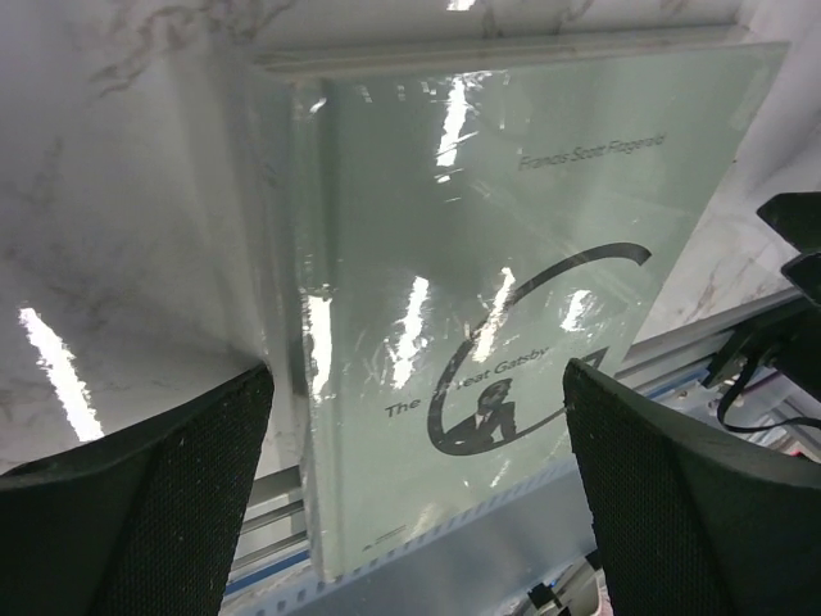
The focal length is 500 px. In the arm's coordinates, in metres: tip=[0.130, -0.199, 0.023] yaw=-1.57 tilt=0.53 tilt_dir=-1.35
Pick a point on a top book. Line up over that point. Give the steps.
Top book: pixel (489, 205)
Where the gripper would land: (412, 372)
Offset right in the image ≈ 0.021 m
Offset up in the image ≈ 0.051 m
Image right, in the arm's axes = (cos(yaw), sin(yaw)) = (cos(-1.57), sin(-1.57)) = (0.001, -1.000)
Image up, in the arm's axes = (-sin(yaw), cos(yaw)) = (1.000, 0.001)
Move = offset right × image right + offset up × image up = 0.021 × (0.001, -1.000) + 0.051 × (1.000, 0.001) = (0.051, -0.021) m
New position = tip + move = (0.130, -0.199) + (0.051, -0.021) = (0.181, -0.220) m
Length of the move = √(0.051² + (-0.021)²) = 0.055 m
Lined up before moving (within 0.02 m)? 0.055 ≥ 0.02, so no
